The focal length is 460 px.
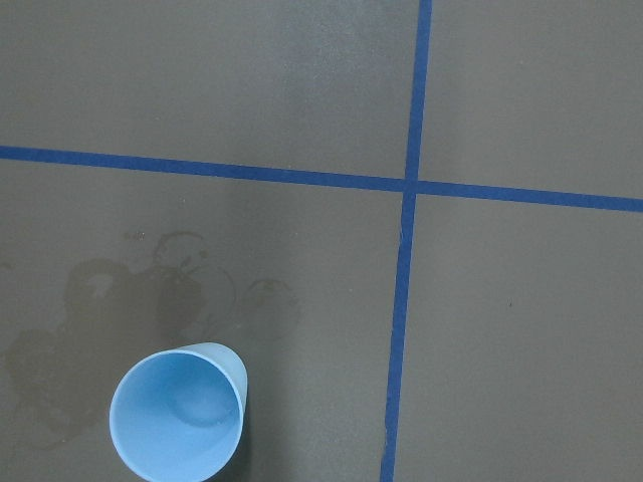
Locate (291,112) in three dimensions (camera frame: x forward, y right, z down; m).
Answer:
(0.354, -0.023, -0.097)

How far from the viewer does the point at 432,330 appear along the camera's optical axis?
13.80 inches

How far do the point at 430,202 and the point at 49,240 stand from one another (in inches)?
11.42

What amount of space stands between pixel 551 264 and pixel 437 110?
0.146 meters

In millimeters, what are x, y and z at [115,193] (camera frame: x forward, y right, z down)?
(352, -157, -35)

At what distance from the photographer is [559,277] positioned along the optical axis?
35.2 centimetres

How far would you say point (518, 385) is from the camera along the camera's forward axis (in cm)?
35.0

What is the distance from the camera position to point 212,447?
29.5 centimetres

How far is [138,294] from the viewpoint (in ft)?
1.148

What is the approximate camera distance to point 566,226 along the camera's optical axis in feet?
1.158

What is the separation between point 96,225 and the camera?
1.151 feet

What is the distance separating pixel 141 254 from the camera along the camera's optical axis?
351 millimetres

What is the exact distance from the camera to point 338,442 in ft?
1.143

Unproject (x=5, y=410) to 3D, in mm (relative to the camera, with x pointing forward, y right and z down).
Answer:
(347, -238, 129)

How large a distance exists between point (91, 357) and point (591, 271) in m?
0.384

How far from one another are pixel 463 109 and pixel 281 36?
15.0 cm

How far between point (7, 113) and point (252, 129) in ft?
0.616

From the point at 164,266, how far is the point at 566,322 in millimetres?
308
